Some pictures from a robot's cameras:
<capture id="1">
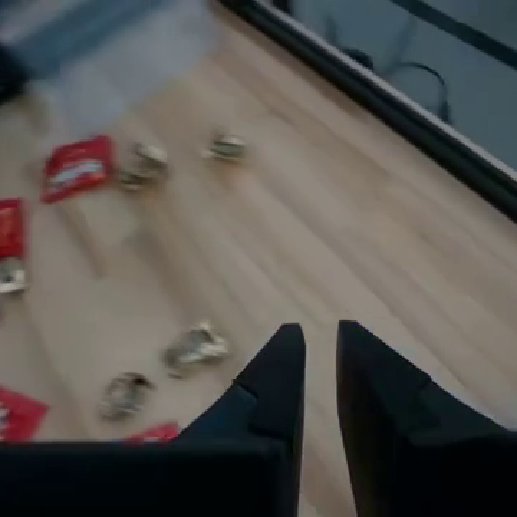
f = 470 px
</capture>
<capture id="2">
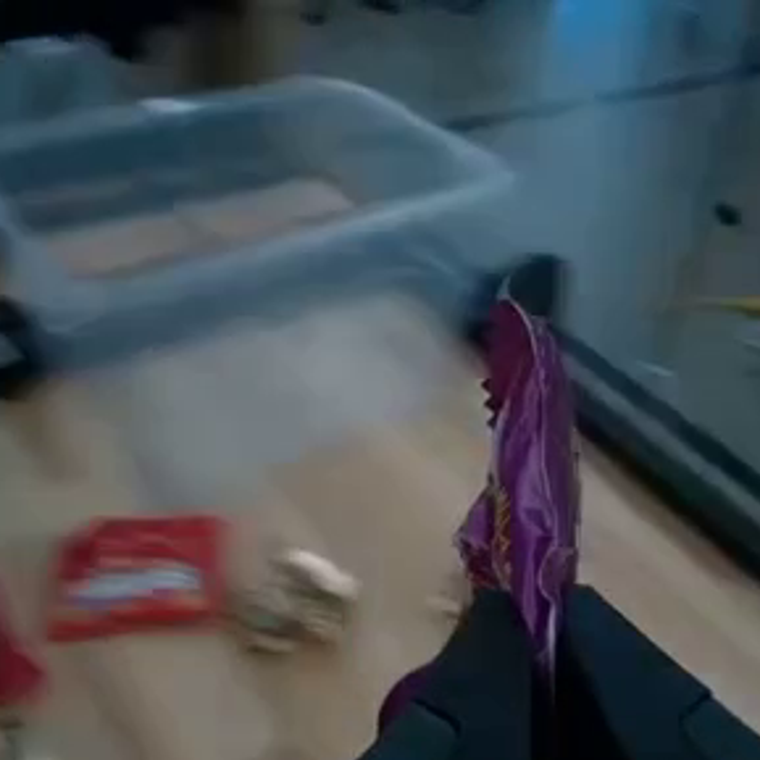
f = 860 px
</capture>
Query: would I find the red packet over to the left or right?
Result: left
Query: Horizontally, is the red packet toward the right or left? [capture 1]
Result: left
